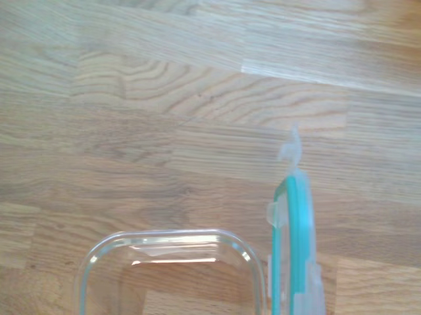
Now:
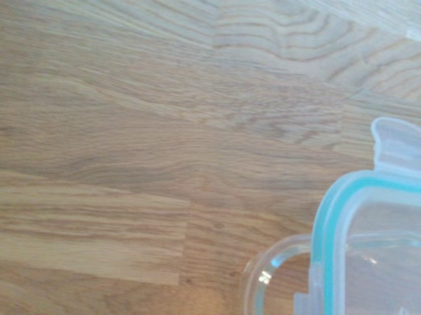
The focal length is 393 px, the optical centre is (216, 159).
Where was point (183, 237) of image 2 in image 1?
[32, 234]
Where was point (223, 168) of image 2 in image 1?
[69, 183]
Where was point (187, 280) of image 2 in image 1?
[31, 266]
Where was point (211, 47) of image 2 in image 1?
[69, 96]
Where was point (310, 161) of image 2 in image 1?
[142, 175]
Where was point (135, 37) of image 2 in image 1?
[13, 94]
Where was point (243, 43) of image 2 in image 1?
[94, 90]
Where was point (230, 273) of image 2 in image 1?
[66, 262]
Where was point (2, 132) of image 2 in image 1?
out of view
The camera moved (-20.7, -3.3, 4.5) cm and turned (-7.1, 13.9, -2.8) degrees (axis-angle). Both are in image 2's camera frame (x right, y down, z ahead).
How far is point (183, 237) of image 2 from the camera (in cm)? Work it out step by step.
In image 1: (32, 234)
Lens distortion: small
Without the rotation = (32, 234) rotated by (7.1, -13.9, 2.8) degrees = (-101, 179)
Disparity in x = -101 − 183 = -284 px
Pixels from centre = -101 − 216 = -317 px
Depth = (focal length × move right − pixels from centre × move ahead) / disparity = (393 × (-20.7) − (-317) × 4.5) / (-284) = (-8135.1 − (-1426.5)) / (-284) = -6708.6 / (-284) = 23.6 cm
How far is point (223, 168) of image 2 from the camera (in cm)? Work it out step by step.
In image 1: (69, 183)
Lens distortion: small
Without the rotation = (69, 183) rotated by (7.1, -13.9, 2.8) degrees = (-53, 123)
Disparity in x = -53 − 223 = -276 px
Pixels from centre = -53 − 216 = -269 px
Depth = (focal length × move right − pixels from centre × move ahead) / disparity = (393 × (-20.7) − (-269) × 4.5) / (-276) = (-8135.1 − (-1210.5)) / (-276) = -6924.6 / (-276) = 25.1 cm
